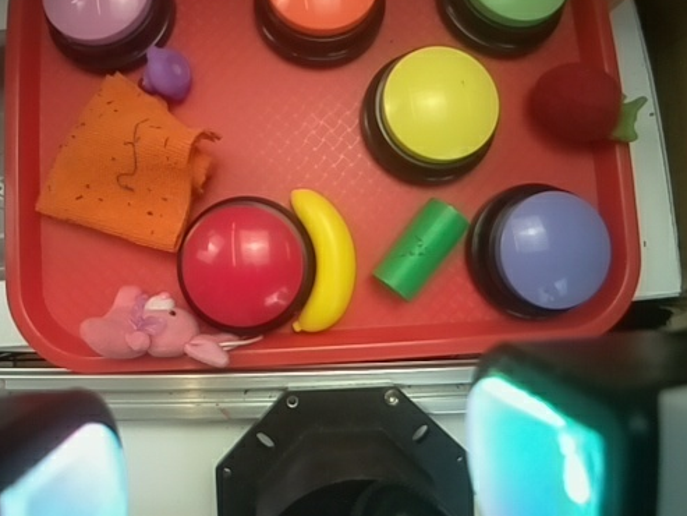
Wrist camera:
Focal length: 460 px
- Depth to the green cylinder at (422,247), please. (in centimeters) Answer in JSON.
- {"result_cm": 27.7}
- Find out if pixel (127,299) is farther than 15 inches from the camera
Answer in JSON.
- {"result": false}
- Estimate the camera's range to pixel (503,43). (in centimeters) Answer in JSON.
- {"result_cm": 31.0}
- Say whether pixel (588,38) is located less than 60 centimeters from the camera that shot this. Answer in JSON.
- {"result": true}
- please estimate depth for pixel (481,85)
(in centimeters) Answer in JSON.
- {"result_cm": 27.6}
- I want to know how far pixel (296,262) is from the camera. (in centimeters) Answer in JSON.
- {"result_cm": 26.7}
